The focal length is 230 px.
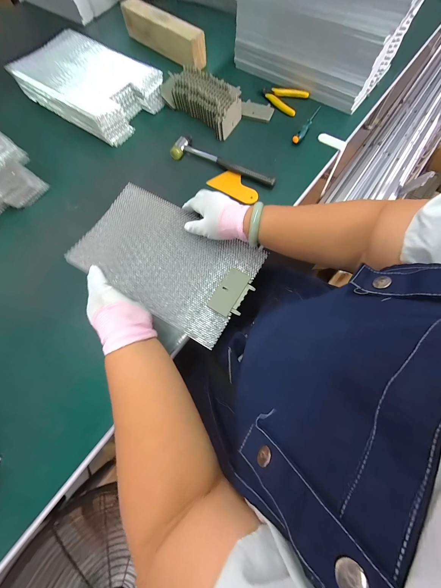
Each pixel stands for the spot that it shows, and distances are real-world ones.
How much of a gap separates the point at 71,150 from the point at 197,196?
38.9 centimetres

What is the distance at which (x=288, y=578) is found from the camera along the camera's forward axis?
13.1cm

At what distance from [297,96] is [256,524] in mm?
771

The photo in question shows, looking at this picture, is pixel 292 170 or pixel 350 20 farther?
pixel 292 170

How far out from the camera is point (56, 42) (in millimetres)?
583

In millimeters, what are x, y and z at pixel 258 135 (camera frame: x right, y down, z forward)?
(95, -393, 567)

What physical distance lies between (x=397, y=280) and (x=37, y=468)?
1.749 ft

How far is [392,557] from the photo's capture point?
106 mm

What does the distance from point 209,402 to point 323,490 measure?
0.284 meters

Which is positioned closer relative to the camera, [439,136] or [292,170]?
[292,170]

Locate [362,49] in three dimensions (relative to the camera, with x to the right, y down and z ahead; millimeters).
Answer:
(271, -468, 438)

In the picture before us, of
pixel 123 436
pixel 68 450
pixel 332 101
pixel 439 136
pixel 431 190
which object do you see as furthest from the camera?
pixel 431 190

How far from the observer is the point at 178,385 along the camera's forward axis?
27.9 centimetres

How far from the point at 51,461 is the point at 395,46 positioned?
3.398 ft

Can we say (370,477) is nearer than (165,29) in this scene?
Yes

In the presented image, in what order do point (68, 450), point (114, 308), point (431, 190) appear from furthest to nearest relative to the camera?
point (431, 190) → point (68, 450) → point (114, 308)

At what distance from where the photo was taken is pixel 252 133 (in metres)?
0.573

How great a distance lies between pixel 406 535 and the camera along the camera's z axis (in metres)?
0.108

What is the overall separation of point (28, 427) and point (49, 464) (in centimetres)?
6.5

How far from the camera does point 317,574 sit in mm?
117

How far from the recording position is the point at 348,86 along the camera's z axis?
0.489 metres

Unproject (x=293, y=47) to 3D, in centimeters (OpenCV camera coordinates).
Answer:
(15.8, -53.0, 49.3)

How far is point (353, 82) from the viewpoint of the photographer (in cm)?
47.9
